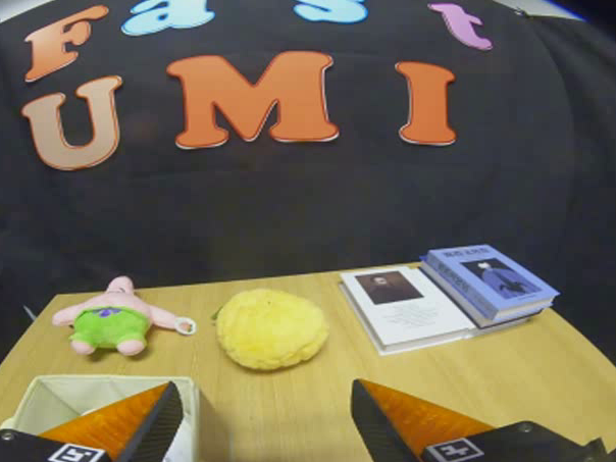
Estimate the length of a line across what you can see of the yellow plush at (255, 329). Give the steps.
True span ≈ 16.4 cm
Edge pixels: (217, 329), (327, 329)
Apparent span = 327 - 217 = 110 px
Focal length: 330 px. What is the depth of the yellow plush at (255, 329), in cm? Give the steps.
Depth = focal length · true span / apparent span = 330 · 16.4 / 110 = 49.2 cm
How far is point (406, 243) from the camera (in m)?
0.861
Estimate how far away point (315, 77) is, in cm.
62.9
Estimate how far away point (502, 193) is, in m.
0.783
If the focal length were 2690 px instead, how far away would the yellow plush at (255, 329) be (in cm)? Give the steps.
Depth = focal length · true span / apparent span = 2690 · 16.4 / 110 = 401.1 cm
